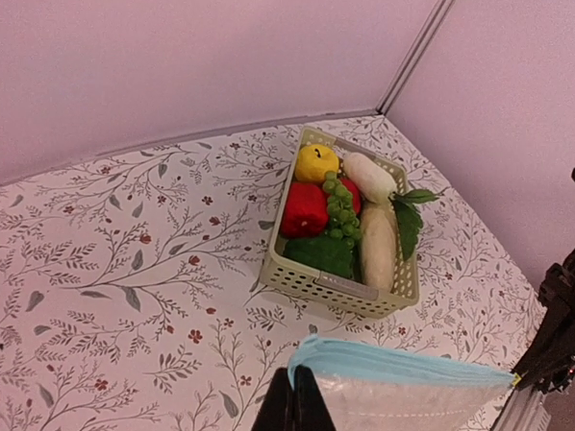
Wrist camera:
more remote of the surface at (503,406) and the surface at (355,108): surface at (355,108)
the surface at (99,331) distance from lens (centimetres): 32.4
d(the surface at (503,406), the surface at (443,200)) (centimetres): 47.9
